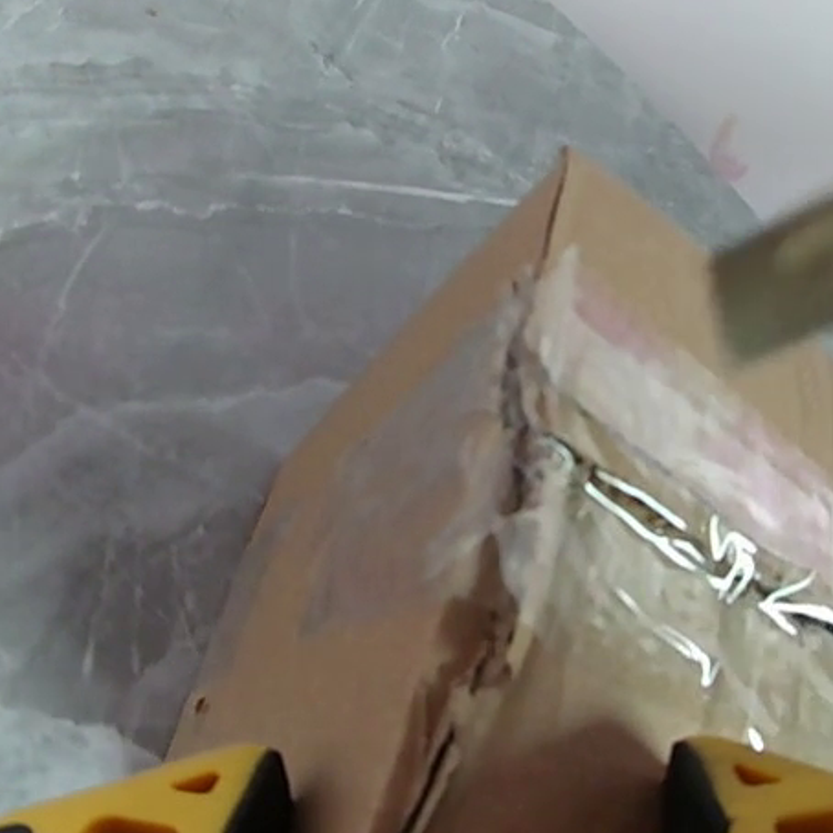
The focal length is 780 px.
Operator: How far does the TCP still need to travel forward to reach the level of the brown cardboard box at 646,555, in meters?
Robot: 0.026 m
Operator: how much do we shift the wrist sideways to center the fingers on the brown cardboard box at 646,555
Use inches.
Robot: Right: 0.8 in
